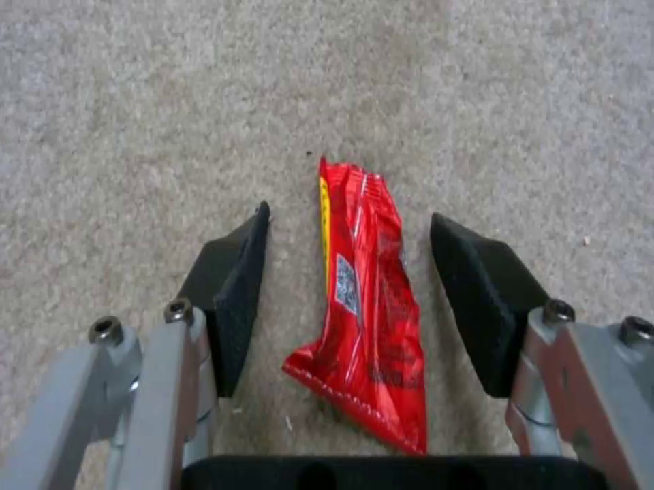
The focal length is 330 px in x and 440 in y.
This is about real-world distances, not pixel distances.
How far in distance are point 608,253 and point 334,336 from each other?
5.24 inches

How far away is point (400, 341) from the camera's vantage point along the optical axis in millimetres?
117

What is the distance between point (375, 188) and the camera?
0.444ft

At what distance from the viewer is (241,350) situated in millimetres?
99

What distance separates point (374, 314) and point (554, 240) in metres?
0.09

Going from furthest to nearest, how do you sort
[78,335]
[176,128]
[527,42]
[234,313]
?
[527,42] → [176,128] → [78,335] → [234,313]

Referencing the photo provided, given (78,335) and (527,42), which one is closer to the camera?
(78,335)

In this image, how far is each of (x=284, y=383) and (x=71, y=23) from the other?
6.26 inches

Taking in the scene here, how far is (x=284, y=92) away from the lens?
155mm

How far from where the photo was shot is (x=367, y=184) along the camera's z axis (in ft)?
0.44

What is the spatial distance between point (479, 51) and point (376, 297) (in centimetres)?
12.4

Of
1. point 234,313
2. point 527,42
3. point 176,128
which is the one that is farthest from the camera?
point 527,42

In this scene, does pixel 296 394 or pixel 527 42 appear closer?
pixel 296 394

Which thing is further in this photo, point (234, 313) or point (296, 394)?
point (296, 394)

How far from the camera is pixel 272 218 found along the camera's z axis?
138 mm

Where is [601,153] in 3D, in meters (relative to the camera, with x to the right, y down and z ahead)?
(0.138, -0.035, 0.164)

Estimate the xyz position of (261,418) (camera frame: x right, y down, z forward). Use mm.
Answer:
(-23, 46, 118)

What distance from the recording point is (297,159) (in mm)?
146

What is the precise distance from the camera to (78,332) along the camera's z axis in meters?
0.12

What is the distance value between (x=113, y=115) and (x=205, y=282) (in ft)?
0.31

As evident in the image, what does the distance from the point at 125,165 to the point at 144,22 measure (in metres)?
0.06

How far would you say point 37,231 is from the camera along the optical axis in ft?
0.42

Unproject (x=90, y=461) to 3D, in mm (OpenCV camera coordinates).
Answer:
(-79, 54, 109)
